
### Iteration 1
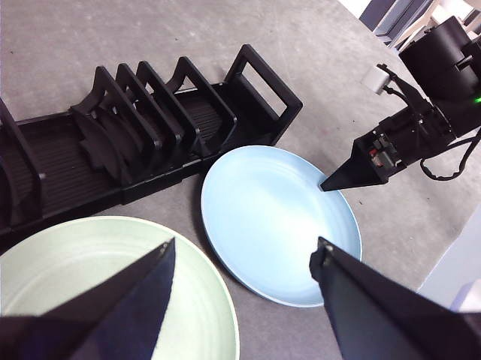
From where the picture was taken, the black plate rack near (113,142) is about 13.7 inches away.
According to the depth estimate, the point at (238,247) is 14.1 inches from the camera.
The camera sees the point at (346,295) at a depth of 4.0 inches.
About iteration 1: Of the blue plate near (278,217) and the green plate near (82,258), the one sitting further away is the blue plate.
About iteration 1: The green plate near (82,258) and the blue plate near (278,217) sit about 8.3 inches from each other.

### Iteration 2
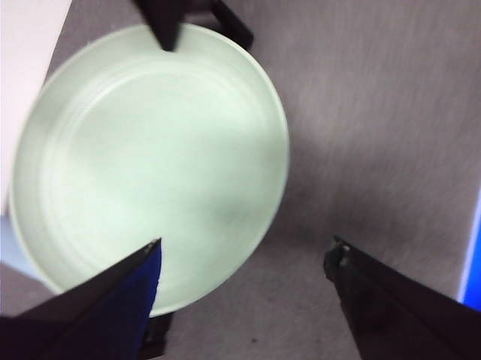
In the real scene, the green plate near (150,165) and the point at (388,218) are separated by 7.8 inches, point to point.
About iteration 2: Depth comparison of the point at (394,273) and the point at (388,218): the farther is the point at (388,218).
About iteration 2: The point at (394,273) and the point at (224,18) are 13.1 inches apart.

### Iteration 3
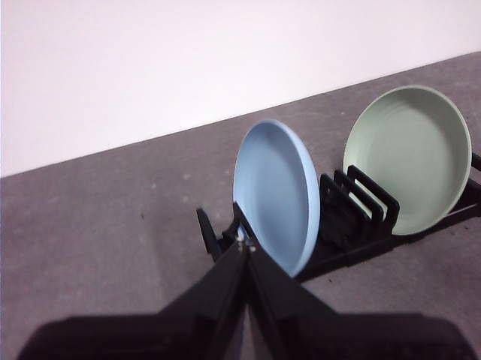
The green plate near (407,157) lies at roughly 18.7 inches from the camera.
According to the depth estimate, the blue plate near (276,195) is 17.4 inches from the camera.
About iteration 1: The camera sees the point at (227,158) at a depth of 15.6 inches.
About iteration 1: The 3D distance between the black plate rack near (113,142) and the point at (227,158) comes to 4.9 inches.
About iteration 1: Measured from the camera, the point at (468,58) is 12.5 inches away.
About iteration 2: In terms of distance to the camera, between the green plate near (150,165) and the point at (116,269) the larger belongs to the green plate near (150,165).
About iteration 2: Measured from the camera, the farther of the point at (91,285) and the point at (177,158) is the point at (177,158).
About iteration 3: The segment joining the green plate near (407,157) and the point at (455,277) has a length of 6.5 inches.
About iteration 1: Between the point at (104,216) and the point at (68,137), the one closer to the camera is the point at (104,216).
